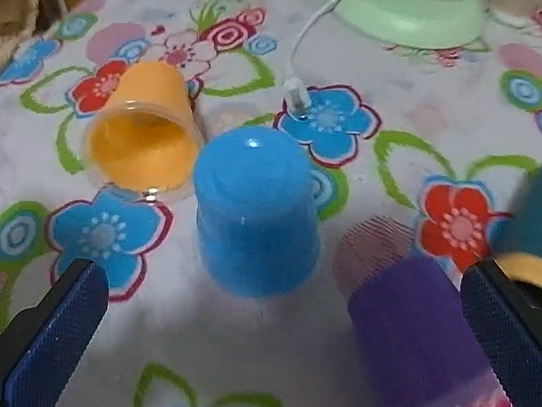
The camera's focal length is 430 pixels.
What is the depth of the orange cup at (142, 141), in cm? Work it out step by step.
True size ≈ 8.7 cm
Opposite edges: (126, 188), (169, 65)
Size in the image = √((169 − 126)² + (188 − 65)²) = 130 px
Distance from the camera = focal length × true size ÷ size in the image = 430 × 8.7 ÷ 130 = 28.8 cm
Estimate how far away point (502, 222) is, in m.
0.255
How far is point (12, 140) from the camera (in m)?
0.301
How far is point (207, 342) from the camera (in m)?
0.208
